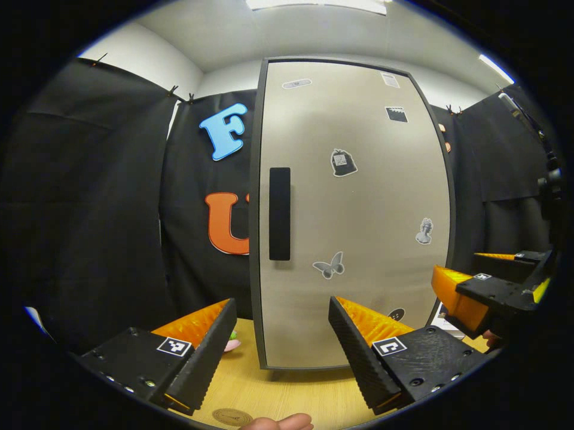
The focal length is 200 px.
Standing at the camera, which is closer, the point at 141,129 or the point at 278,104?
the point at 278,104

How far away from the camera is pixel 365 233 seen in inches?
11.03

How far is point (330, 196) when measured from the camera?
0.287 metres

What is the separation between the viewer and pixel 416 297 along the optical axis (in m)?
0.263

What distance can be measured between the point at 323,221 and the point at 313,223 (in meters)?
0.016

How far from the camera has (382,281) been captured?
0.896 feet

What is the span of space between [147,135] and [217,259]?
30.36 inches

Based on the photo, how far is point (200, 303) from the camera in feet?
2.526

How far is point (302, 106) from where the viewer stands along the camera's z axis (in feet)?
0.981

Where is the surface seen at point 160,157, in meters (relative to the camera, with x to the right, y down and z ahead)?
(-0.633, -0.327, 0.769)

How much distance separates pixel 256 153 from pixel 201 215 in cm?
61.6

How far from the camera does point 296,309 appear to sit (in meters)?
0.283

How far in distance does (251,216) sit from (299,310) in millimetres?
194

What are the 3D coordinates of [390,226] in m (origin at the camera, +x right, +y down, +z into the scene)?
(0.167, 0.021, 0.277)

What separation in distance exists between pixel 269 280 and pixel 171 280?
30.08 inches

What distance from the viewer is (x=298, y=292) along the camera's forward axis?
284mm

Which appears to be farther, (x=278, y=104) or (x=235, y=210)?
(x=235, y=210)

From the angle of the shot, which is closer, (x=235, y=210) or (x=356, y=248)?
(x=356, y=248)

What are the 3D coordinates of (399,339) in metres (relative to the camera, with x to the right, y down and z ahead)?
(0.056, 0.070, 0.063)

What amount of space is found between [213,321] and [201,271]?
30.57 inches

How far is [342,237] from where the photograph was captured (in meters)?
0.283
